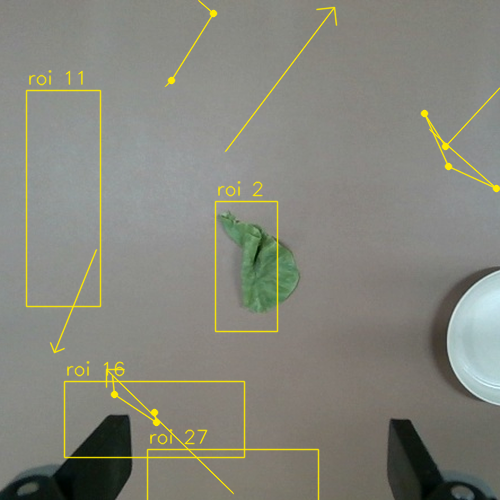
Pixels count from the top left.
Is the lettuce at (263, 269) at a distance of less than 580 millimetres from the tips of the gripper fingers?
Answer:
yes
